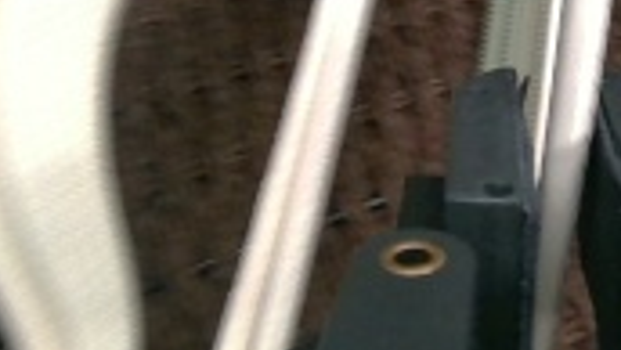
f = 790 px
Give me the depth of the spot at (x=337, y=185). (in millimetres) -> Approximately 216 mm.
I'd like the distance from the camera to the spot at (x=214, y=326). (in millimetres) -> 205 mm.
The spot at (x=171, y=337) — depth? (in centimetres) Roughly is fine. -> The camera is 20 cm from the spot at (x=171, y=337).
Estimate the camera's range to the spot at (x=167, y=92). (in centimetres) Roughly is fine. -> Maybe 23 cm.
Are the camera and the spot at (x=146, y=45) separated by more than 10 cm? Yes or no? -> yes
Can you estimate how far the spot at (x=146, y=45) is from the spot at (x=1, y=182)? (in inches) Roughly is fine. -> ~4 in
